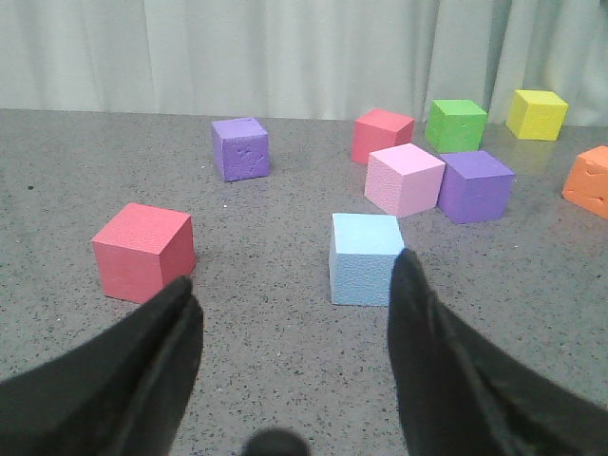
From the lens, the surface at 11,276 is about forty-three centimetres away.
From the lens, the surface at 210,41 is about seventy-two centimetres away.
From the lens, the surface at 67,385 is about seven centimetres away.
